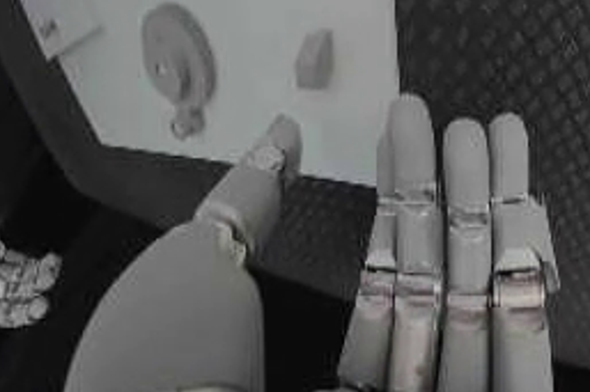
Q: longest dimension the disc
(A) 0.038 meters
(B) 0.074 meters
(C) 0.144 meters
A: B
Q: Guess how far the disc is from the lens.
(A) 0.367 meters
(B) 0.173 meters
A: B
